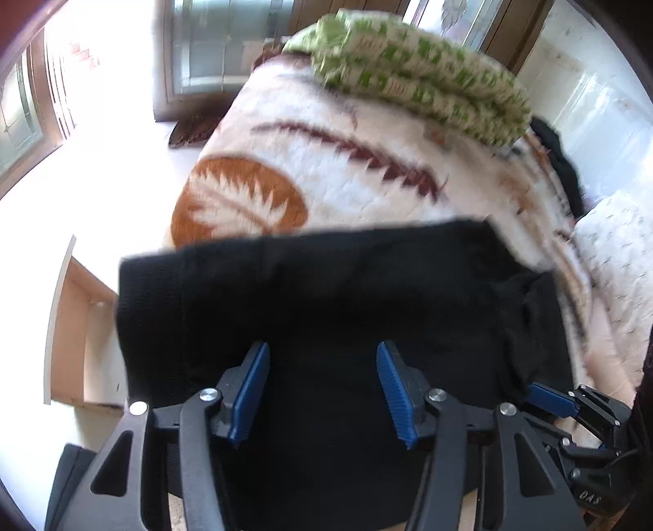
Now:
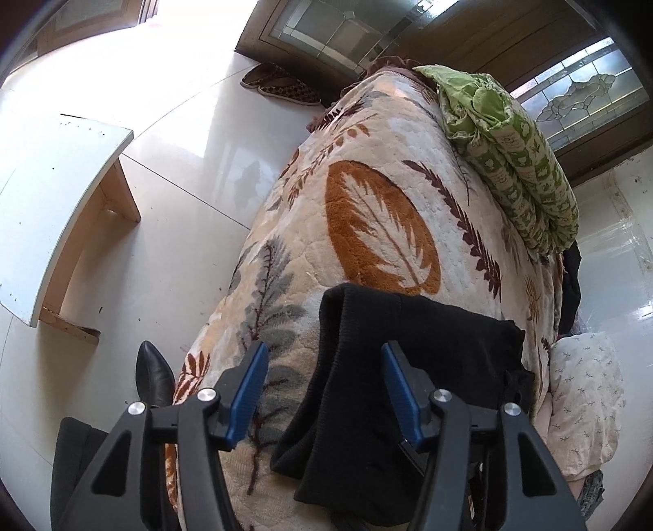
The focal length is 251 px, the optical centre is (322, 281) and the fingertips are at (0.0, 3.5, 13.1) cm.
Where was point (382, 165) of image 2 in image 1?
[226, 145]
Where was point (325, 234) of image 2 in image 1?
[169, 231]
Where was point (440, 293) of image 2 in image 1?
[310, 223]
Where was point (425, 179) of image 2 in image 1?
[280, 130]
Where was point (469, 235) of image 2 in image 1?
[361, 152]
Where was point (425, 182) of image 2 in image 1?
[280, 132]
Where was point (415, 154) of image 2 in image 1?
[269, 115]
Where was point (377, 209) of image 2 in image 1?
[214, 184]
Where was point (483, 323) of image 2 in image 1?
[390, 232]
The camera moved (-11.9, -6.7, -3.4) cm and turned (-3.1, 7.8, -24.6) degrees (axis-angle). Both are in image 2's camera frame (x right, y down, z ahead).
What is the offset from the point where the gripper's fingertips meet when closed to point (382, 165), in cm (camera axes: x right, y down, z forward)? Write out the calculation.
Same point in image 1: (226, 145)
Lens distortion: too large to triangulate
Depth ≈ 23.4 cm
Right of the camera ≈ 6.2 cm
Down from the camera ≈ -11.9 cm
Offset = (right, down, depth) − fingertips = (6.2, -11.9, 23.4) − (0.0, 3.5, 13.1) = (6.2, -15.4, 10.3) cm
Would closing now pinch that exact spot? no
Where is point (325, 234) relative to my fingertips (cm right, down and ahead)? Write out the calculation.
Same point in image 1: (169, 231)
Lens distortion: too large to triangulate
Depth ≈ 18.6 cm
Right of the camera = (x − centre x) × depth / focal length = (325 − 322) × 18.6 / 251 = 0.2 cm
Down from the camera = (y − centre y) × depth / focal length = (234 − 281) × 18.6 / 251 = -3.5 cm
Offset = (right, down, depth) − fingertips = (0.2, -3.5, 18.6) − (0.0, 3.5, 13.1) = (0.2, -7.0, 5.5) cm
Would closing now pinch that exact spot? no
